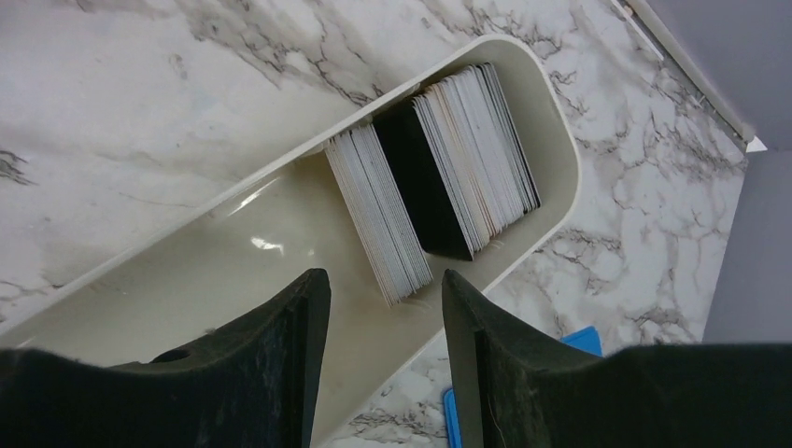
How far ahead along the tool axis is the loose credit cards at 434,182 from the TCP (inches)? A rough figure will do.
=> 3 in
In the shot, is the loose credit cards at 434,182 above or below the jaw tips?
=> above
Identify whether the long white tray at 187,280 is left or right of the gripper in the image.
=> left
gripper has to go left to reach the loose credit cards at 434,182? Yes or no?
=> no
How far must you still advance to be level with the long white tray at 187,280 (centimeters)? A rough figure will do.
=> 3 cm
